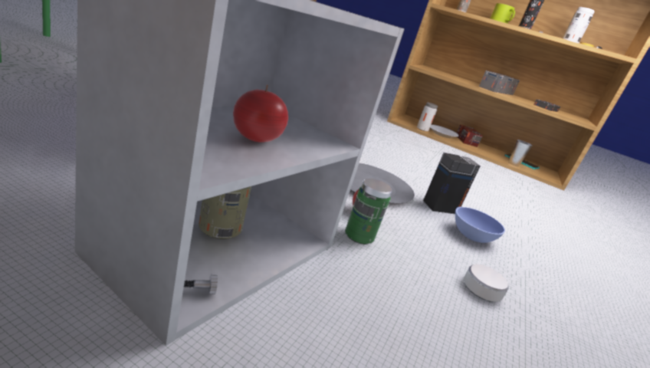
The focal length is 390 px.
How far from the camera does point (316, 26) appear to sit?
707 millimetres

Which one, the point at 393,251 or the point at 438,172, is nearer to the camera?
the point at 393,251

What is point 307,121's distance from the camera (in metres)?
0.760

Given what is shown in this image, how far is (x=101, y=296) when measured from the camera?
540 millimetres

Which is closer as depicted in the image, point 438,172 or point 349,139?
point 349,139

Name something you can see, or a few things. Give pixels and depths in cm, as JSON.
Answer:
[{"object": "bowl", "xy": [479, 222], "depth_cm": 108.1}, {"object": "can", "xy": [486, 283], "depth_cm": 78.0}, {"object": "box", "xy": [451, 183], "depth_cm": 108.9}, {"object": "bolt", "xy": [204, 284], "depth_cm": 57.0}]

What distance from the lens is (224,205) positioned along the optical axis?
26.47 inches

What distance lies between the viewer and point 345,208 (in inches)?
38.74

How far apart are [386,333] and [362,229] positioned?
24.9 cm

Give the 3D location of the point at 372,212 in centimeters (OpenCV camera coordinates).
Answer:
(9.8, 6.0, 81.3)

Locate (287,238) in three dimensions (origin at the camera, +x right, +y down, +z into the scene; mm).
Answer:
(-74, 107, 771)

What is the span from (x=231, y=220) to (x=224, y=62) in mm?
274

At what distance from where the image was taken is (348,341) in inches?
23.21

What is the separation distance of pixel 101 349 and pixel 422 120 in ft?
5.677

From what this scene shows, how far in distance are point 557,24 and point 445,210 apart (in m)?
1.278

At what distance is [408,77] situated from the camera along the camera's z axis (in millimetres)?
1951

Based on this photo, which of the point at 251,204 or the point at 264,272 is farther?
the point at 251,204

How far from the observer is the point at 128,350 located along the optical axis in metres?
0.479
